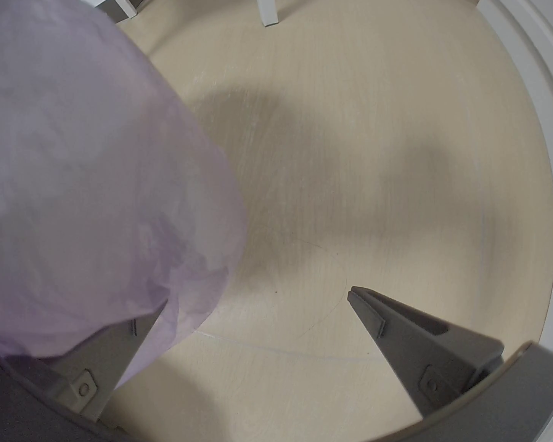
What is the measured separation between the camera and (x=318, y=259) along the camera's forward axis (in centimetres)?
21.5

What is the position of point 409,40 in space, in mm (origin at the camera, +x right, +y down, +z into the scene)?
(243, -297, 220)

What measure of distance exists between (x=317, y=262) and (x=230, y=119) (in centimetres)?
21.0

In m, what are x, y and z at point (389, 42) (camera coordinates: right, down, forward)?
(0.198, -0.284, 0.223)

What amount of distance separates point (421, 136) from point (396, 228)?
0.414ft

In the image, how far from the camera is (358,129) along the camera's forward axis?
0.220 meters

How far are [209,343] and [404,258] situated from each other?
0.816ft

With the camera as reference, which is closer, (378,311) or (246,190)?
(378,311)

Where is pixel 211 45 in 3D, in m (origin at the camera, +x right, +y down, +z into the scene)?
(-0.109, -0.307, 0.253)

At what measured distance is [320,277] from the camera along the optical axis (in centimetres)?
21.3

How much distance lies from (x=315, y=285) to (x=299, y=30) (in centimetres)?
38.5

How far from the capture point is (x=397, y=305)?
0.234 feet

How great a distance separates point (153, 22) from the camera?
283 mm

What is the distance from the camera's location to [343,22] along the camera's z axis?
9.19 inches

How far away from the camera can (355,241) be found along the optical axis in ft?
0.696

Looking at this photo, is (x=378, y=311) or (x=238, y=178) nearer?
(x=378, y=311)

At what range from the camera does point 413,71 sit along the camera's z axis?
0.217 m

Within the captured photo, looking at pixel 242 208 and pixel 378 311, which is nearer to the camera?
pixel 378 311

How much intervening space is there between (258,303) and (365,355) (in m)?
0.140

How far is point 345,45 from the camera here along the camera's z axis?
23.0 centimetres

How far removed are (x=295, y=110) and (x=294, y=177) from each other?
3.56 inches
